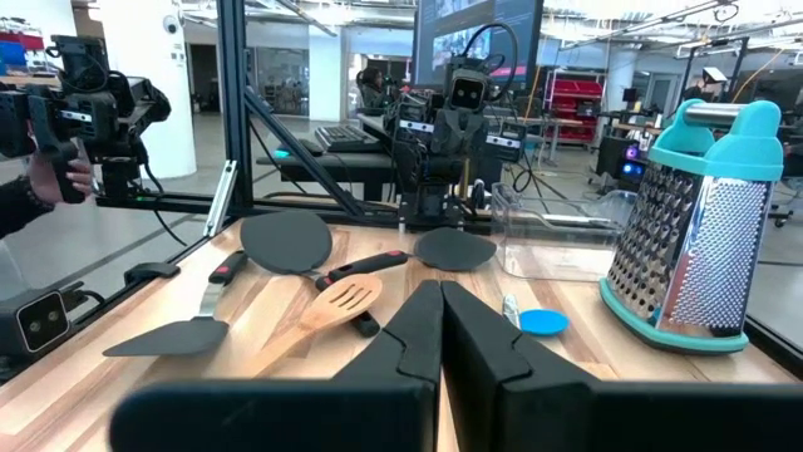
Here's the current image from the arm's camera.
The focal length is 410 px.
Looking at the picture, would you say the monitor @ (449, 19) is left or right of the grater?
Left

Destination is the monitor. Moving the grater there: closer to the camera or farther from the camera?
Farther

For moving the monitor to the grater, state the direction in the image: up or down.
Down

